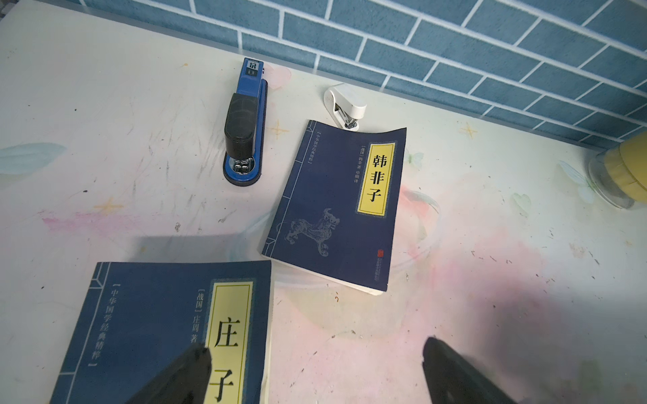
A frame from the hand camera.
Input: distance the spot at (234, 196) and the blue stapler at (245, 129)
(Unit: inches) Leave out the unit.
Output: 2.8
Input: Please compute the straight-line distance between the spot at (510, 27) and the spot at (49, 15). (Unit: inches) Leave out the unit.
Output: 23.5
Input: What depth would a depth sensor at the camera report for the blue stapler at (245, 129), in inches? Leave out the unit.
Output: 8.4
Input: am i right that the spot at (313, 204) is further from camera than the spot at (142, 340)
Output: Yes
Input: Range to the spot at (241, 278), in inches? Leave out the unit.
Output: 6.5
